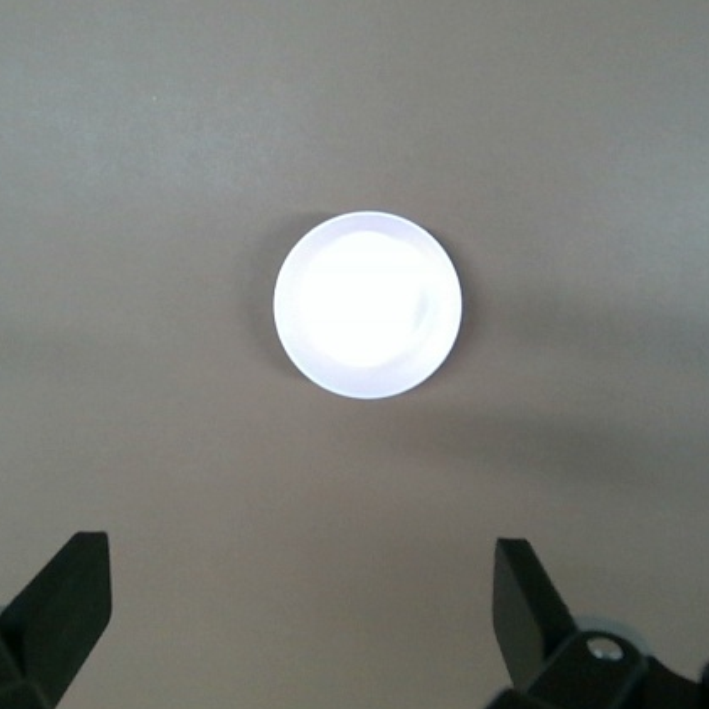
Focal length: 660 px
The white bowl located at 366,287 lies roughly 11.8 inches from the fingertips.
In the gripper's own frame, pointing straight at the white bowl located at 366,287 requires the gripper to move up.
